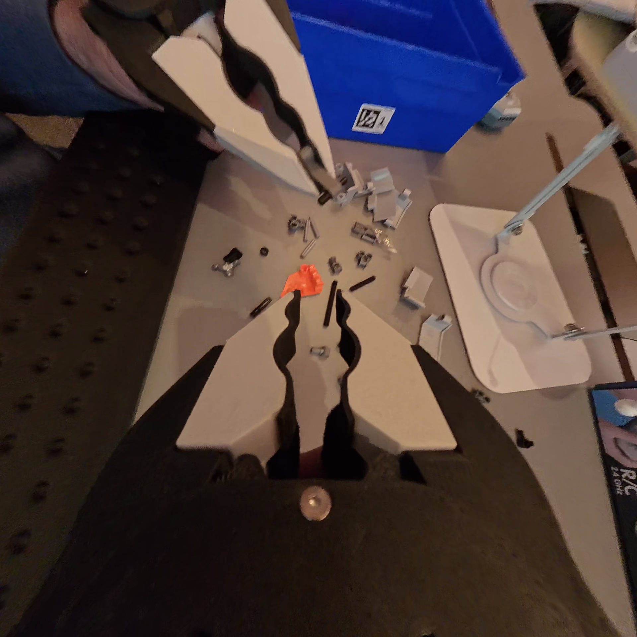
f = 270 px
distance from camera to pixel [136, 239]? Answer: about 199 millimetres
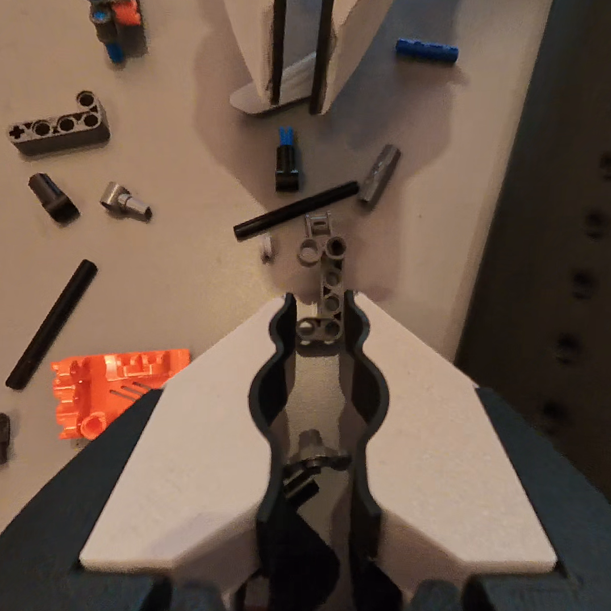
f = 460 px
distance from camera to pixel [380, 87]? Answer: about 184 millimetres
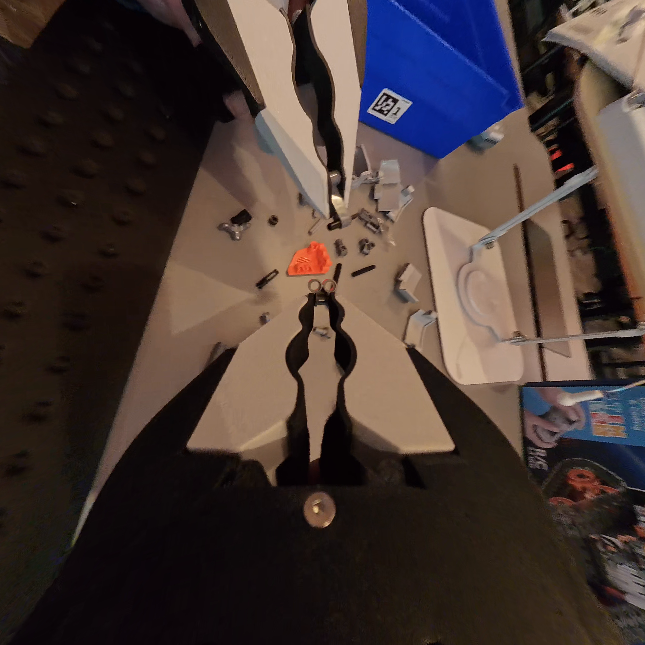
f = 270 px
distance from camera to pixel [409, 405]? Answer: about 74 millimetres
